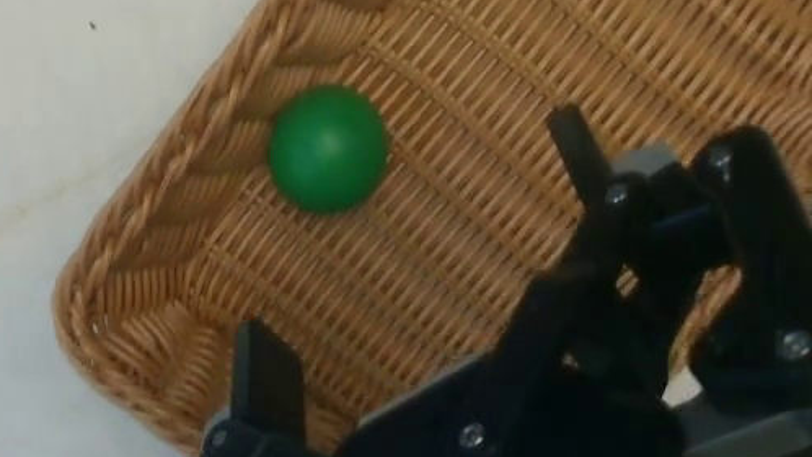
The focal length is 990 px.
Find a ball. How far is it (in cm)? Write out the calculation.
Position in the image: (326, 149)
Endpoints: (282, 195), (372, 105)
Size in the image = √((372 - 282)² + (195 - 105)²) = 127 px
Physical size ≈ 4.7 cm
Distance from the camera = focal length · physical size / size in the image = 990 · 4.7 / 127 = 36.6 cm
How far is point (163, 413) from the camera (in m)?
0.377
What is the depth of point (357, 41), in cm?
36.7
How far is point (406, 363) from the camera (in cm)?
41.5
